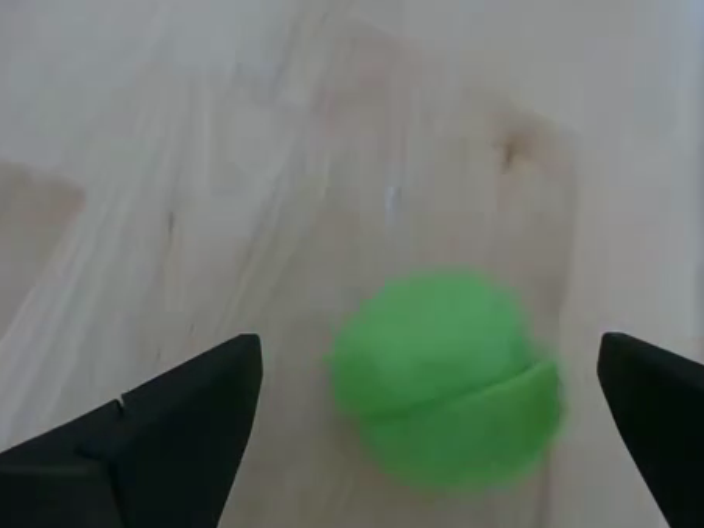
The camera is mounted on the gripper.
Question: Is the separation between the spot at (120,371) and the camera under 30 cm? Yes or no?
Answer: yes

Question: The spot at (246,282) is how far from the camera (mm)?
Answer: ~140 mm

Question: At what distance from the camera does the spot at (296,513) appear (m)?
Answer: ~0.120 m

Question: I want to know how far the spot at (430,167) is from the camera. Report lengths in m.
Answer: ~0.164 m

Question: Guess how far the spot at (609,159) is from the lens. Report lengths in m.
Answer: ~0.177 m

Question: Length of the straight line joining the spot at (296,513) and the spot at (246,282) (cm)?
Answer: ~6.0 cm

